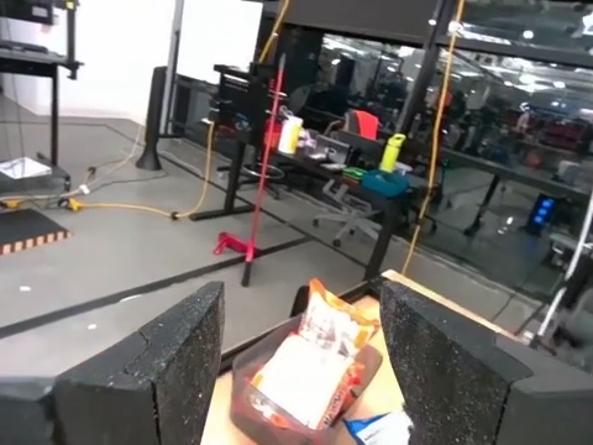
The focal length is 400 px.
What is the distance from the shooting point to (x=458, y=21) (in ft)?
10.51

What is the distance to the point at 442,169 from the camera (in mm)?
3675

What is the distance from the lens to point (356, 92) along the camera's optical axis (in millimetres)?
3685

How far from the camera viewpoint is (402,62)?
3487mm

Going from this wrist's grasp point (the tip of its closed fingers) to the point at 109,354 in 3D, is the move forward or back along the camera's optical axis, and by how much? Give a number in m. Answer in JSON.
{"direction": "back", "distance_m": 0.046}

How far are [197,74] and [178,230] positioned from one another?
212.4 centimetres

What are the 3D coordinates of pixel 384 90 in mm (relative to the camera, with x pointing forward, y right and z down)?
(3583, 766, -1154)

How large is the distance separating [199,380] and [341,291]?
104.80 inches

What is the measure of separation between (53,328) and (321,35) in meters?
3.27

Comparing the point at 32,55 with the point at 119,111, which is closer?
the point at 32,55

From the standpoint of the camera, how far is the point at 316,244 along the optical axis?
3259 millimetres

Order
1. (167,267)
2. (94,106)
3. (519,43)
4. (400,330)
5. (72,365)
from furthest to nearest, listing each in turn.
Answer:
1. (94,106)
2. (519,43)
3. (167,267)
4. (72,365)
5. (400,330)

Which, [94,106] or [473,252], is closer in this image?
[473,252]

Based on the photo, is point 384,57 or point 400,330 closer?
point 400,330

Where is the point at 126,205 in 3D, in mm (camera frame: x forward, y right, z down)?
(2921, -1284, -126)

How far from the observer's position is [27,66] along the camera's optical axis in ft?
8.12

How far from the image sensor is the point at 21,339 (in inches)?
60.44

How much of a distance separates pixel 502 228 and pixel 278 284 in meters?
2.23

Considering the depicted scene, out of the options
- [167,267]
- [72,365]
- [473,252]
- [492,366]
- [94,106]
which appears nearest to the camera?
[492,366]

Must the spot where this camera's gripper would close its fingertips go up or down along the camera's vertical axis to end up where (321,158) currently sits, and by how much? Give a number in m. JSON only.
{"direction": "up", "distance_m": 0.408}

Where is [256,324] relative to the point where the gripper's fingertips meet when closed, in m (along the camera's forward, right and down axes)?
(1.980, -0.216, 0.517)

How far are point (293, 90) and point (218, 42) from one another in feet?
3.06

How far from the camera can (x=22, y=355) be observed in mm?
1469

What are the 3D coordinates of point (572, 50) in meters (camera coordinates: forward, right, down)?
(3.079, 2.010, -1.260)

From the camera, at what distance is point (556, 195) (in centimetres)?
328.1

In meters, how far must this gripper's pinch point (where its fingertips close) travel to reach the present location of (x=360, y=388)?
0.49

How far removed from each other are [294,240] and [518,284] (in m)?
1.87
